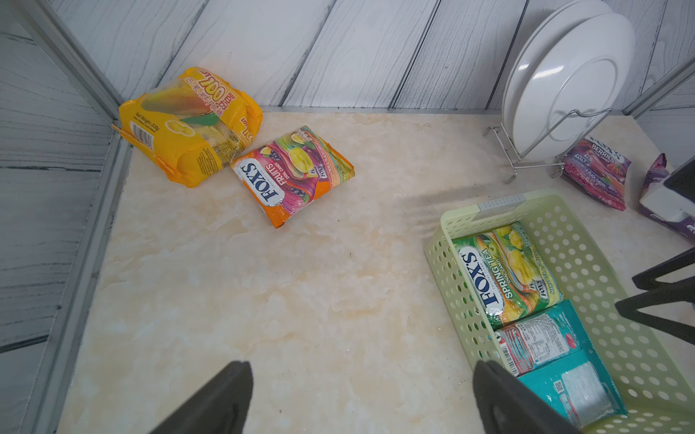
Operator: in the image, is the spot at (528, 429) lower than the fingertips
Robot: Yes.
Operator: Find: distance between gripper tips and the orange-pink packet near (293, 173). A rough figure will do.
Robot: Roughly 33 centimetres.
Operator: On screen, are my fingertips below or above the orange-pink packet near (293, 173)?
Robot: Below.
